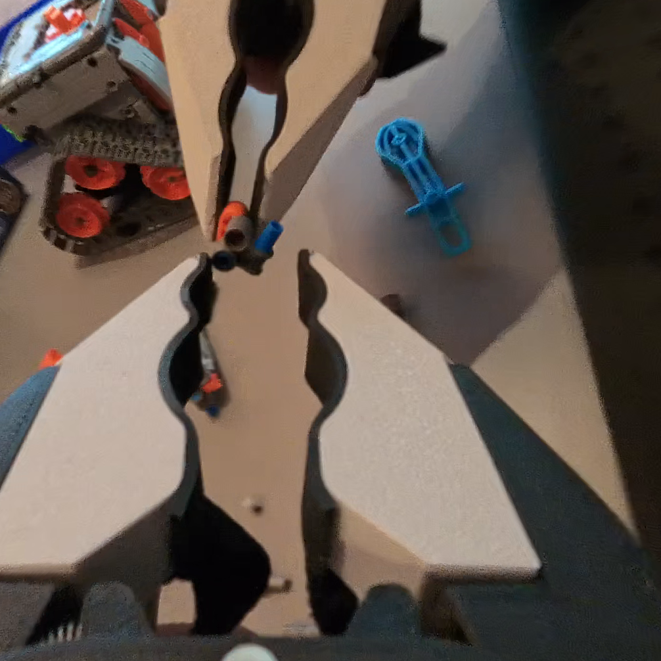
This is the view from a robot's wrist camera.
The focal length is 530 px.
1. How far away from the viewer does the surface at (172, 273) sit? (Unit: inches) Round it. Just the number.
5
2. Not the pixel distance, the real one: how far is the surface at (255, 54) from the surface at (172, 273)? (Unit: inches) Round it. Just the number.
4
3. What's the depth of the surface at (200, 424) in this frame? (Unit: inches) Round it. Just the number.
10
4. The surface at (200, 424) to the surface at (520, 148), how far? (Unit: inches) Round it. Just the number.
8
5. What is the depth value of the surface at (468, 534)? (Unit: inches) Round it. Just the number.
3
